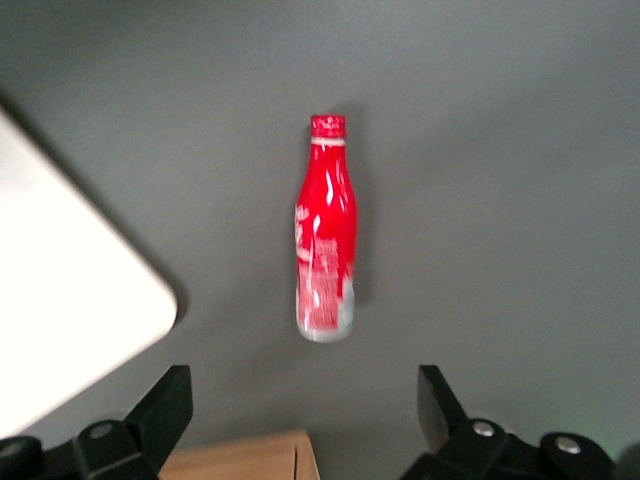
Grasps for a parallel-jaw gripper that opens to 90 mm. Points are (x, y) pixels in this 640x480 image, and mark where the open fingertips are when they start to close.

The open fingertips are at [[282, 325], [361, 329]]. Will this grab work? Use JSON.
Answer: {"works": false, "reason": "off_balance"}

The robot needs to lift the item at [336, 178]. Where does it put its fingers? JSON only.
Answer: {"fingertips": [[283, 230], [366, 230]]}

